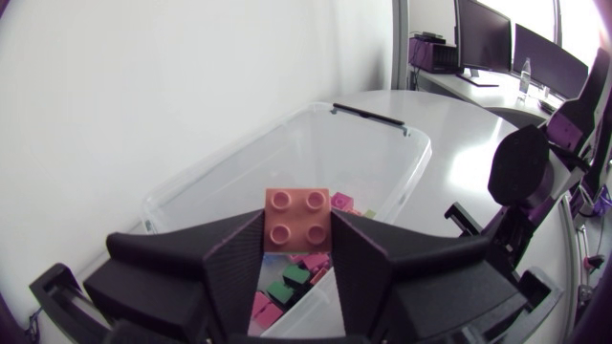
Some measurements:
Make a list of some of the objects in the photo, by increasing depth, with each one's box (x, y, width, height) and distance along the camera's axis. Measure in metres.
pink toy brick: [264, 188, 68, 65], 0.096 m
pink toy brick: [254, 304, 29, 26], 0.204 m
pink toy brick: [251, 291, 21, 27], 0.218 m
green toy brick: [267, 281, 28, 24], 0.225 m
green toy brick: [283, 265, 28, 21], 0.247 m
pink toy brick: [302, 253, 27, 20], 0.260 m
pink toy brick: [288, 254, 18, 10], 0.269 m
clear plastic storage box: [142, 103, 289, 234], 0.289 m
pink toy brick: [331, 192, 23, 19], 0.329 m

